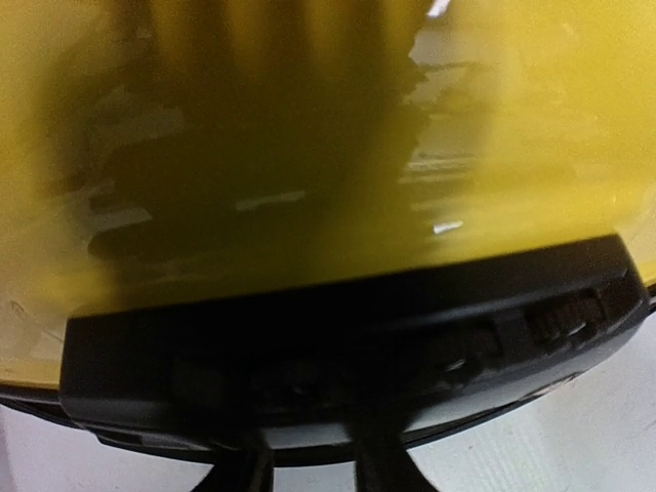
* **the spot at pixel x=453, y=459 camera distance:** 17.0 centimetres
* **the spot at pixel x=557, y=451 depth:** 15.9 centimetres
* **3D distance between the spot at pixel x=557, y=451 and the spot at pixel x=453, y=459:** 7.2 centimetres
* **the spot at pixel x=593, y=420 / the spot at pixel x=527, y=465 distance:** 5.9 centimetres
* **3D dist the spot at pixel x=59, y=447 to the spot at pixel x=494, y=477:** 30.5 centimetres
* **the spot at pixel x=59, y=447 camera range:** 18.4 centimetres
